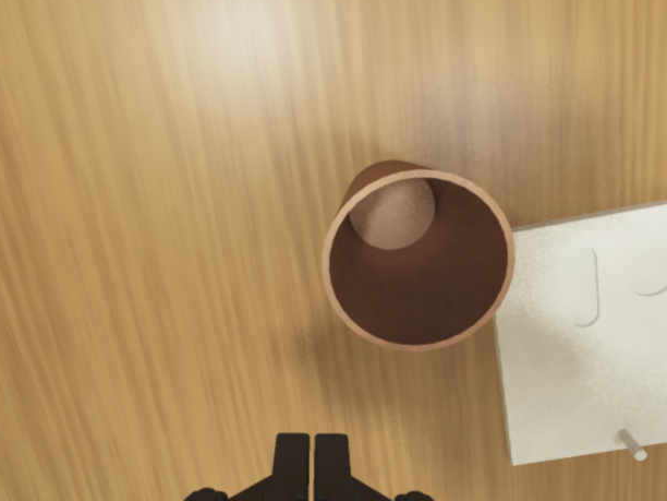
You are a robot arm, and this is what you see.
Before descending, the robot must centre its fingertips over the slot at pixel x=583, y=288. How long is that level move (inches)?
6.4 inches
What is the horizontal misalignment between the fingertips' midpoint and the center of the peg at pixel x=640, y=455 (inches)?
9.4 inches
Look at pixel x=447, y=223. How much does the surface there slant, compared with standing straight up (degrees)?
7°
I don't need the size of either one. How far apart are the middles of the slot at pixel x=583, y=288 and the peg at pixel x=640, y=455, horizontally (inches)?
4.4 inches
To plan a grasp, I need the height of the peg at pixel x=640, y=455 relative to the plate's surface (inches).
0.9 inches
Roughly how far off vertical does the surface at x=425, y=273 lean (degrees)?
7°
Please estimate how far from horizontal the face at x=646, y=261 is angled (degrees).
0°
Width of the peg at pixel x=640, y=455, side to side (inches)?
0.3 inches
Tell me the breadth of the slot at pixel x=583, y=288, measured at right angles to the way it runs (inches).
0.7 inches
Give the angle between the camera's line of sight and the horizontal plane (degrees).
72°
